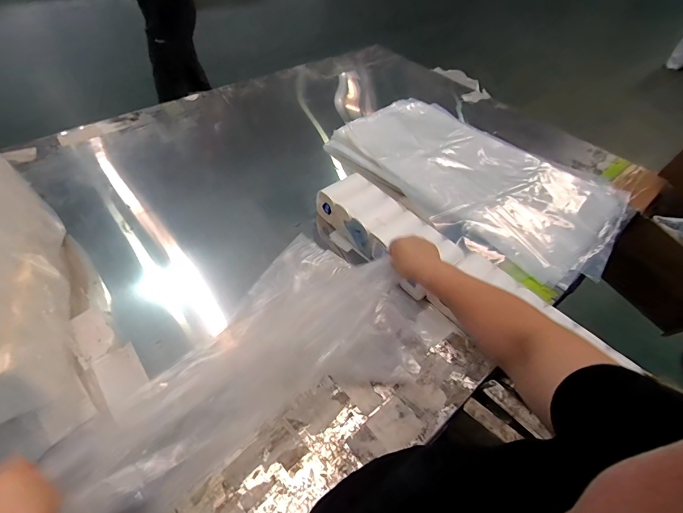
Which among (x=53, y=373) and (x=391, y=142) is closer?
(x=53, y=373)

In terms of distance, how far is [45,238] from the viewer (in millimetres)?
741

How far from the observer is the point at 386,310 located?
0.791 metres

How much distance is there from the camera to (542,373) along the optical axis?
1.359ft

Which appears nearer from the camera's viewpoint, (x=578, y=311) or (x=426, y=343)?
(x=426, y=343)

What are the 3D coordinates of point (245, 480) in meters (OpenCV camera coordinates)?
(-0.155, 0.363, 0.568)

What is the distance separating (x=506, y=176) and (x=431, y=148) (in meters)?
0.247

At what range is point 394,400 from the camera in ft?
2.159

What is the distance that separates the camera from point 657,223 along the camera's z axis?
42.86 inches

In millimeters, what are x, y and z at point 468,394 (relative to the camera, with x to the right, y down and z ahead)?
(245, 265, 674)

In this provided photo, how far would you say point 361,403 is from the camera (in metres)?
0.654

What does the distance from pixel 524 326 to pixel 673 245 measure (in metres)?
0.972

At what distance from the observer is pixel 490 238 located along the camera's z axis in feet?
3.001

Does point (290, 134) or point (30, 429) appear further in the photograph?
point (290, 134)

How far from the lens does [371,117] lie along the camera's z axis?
1.232m

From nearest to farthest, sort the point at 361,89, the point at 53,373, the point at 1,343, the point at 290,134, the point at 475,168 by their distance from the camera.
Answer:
the point at 1,343 < the point at 53,373 < the point at 475,168 < the point at 290,134 < the point at 361,89

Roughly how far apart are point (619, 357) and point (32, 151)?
5.256ft

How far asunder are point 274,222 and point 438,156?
1.859 feet

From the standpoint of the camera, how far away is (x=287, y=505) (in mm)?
550

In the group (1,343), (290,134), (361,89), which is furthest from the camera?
(361,89)

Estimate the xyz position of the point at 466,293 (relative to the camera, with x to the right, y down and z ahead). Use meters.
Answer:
(0.175, 0.052, 0.493)

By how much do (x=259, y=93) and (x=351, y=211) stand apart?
753 mm

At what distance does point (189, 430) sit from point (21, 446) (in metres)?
0.267
